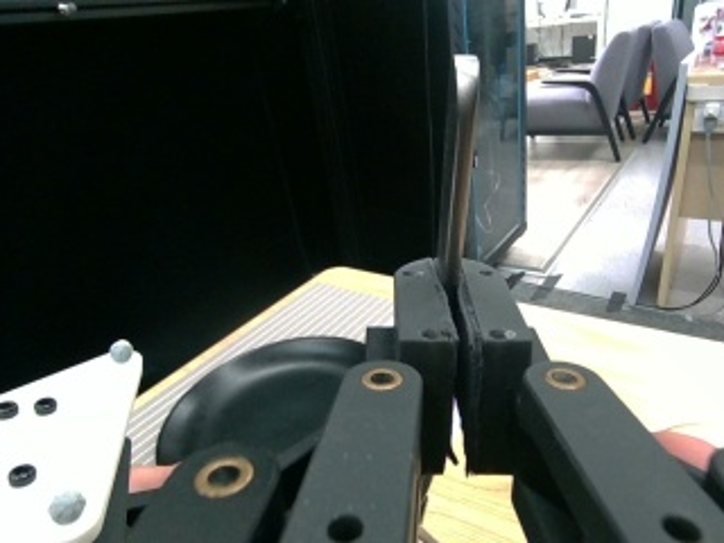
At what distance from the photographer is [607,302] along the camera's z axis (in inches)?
65.21

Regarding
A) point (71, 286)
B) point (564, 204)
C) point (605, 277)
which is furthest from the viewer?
point (564, 204)

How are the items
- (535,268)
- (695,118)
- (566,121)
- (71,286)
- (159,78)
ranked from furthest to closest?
1. (566,121)
2. (535,268)
3. (695,118)
4. (159,78)
5. (71,286)

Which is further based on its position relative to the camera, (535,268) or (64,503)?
(535,268)

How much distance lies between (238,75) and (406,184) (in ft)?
1.84

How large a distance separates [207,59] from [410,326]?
133.1cm

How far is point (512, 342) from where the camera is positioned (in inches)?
3.02

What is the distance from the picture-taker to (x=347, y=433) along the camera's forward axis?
2.39 inches

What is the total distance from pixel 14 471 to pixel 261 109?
4.601 ft

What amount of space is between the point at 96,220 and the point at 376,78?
824 mm

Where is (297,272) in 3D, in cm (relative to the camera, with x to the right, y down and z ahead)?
(-20.5, 0.4, 162.1)

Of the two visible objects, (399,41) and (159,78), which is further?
(399,41)

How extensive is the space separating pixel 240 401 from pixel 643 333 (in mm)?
409

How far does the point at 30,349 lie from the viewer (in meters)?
1.03

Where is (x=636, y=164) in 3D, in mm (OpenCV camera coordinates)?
(1714, -671, 2917)

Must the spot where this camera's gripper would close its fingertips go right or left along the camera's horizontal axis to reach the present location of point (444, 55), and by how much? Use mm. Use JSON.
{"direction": "right", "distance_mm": 211}

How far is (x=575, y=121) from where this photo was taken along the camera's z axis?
3002mm

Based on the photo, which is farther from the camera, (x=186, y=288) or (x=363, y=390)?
(x=186, y=288)

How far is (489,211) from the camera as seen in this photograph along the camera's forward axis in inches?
72.29

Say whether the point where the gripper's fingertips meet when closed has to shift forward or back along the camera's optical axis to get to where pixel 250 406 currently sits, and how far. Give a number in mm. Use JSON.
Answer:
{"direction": "forward", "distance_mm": 361}

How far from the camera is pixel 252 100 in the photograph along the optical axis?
136.7 cm

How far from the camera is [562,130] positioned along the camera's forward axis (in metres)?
3.07

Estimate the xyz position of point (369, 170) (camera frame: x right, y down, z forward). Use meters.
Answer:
(0.029, -0.323, 1.580)

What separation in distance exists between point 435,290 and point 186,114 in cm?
126.4

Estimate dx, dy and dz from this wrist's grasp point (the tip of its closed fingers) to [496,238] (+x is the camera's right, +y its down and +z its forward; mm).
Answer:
(525, -140, 1825)

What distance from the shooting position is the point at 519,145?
75.70 inches

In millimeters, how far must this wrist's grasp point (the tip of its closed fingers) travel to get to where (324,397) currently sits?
374
